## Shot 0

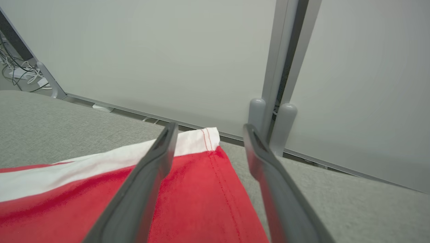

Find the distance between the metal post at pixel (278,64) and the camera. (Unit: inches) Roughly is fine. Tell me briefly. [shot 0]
Close to 13 inches.
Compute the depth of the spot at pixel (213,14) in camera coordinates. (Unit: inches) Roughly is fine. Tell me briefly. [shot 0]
12 inches from the camera.
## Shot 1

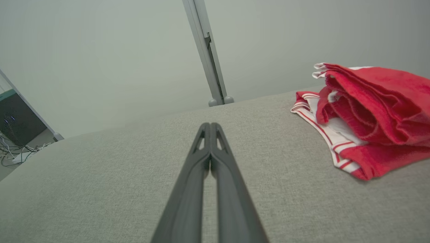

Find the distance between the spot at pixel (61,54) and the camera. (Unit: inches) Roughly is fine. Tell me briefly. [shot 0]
Around 22 inches.
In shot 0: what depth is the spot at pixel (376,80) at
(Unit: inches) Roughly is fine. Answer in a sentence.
The spot at pixel (376,80) sits about 11 inches away.
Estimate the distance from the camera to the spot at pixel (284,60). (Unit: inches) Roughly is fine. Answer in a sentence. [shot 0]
Its depth is about 13 inches.
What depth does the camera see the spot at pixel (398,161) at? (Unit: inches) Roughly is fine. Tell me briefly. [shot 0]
Looks like 14 inches.
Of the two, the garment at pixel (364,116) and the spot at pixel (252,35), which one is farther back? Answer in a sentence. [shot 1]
The spot at pixel (252,35) is farther.
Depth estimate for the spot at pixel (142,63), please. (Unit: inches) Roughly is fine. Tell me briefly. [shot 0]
Estimated at 18 inches.
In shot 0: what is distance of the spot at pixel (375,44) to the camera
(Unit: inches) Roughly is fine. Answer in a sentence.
It's about 10 inches away.
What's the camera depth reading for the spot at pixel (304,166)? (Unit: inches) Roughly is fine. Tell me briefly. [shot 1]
Looks like 8 inches.
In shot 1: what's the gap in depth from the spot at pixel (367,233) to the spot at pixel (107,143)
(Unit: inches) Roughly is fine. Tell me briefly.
Roughly 10 inches farther from the camera.
